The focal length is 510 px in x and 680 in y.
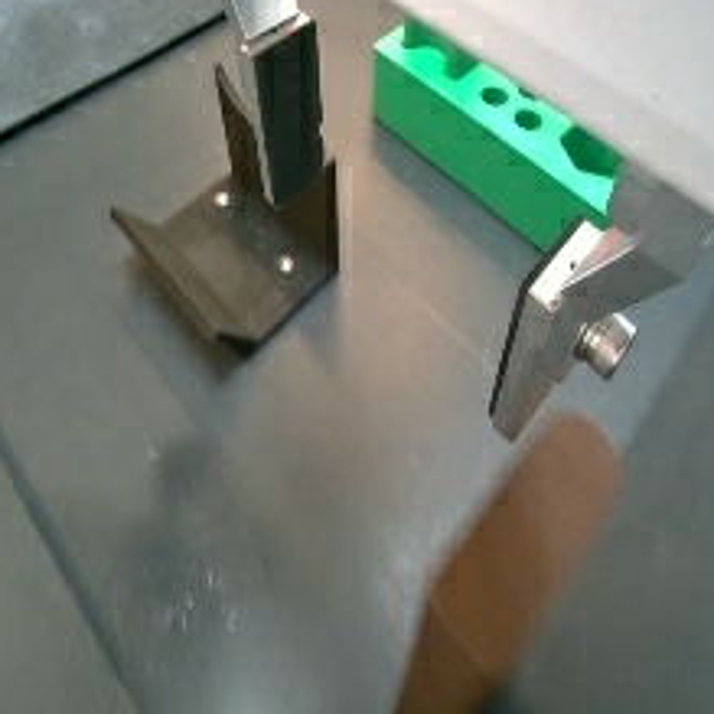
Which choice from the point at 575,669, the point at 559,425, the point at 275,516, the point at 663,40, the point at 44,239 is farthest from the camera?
the point at 44,239

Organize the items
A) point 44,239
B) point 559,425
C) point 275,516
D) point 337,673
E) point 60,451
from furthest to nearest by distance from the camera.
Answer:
point 44,239
point 60,451
point 275,516
point 337,673
point 559,425

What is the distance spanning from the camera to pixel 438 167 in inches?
17.08

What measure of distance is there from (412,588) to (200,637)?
0.11 metres

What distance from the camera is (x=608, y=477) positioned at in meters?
0.14

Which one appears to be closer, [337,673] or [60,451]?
[337,673]

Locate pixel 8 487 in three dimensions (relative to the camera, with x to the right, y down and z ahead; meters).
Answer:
(-0.194, 0.055, 0.283)

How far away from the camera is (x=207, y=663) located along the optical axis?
0.834 ft

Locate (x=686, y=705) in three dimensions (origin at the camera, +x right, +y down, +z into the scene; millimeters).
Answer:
(121, 96, 179)

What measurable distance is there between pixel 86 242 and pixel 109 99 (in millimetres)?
147

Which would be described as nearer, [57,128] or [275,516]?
[275,516]

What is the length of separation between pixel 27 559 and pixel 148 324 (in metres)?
0.14

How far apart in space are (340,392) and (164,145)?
9.91 inches

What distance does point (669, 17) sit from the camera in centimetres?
6.2

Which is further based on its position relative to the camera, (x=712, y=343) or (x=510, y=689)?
(x=712, y=343)

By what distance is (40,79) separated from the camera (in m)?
0.46

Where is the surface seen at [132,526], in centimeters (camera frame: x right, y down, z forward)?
(-12.7, 7.2, 28.8)

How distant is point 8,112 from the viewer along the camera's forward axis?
450 mm

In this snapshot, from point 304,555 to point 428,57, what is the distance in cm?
31.5

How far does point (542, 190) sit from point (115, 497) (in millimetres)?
320

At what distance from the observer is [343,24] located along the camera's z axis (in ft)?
1.78

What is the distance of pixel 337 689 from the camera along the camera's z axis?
0.25m

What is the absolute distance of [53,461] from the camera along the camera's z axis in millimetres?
308
